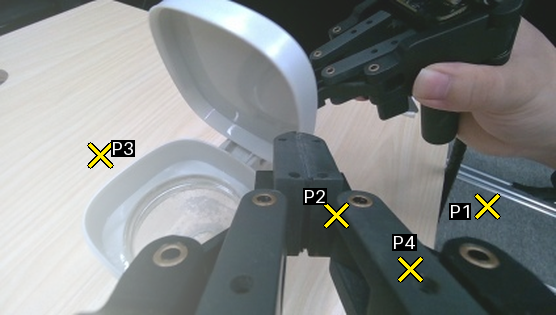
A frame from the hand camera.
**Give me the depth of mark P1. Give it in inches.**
40.8 inches

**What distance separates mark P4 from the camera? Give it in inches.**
2.1 inches

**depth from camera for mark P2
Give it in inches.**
3.0 inches

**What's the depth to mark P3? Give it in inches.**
10.9 inches

